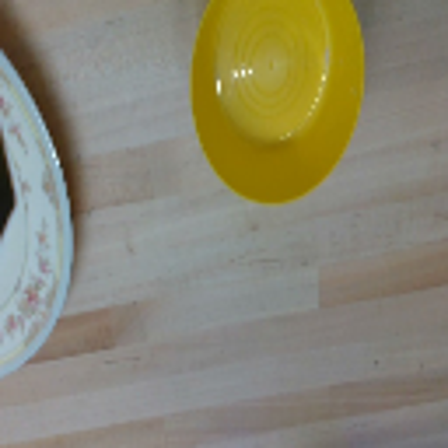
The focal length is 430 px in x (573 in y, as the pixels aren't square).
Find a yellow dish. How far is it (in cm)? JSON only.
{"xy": [278, 85], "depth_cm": 32.5}
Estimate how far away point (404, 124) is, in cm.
33.8
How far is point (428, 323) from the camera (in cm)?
40.4
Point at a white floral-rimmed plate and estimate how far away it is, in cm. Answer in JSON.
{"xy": [36, 243], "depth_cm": 36.9}
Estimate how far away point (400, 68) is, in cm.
32.2
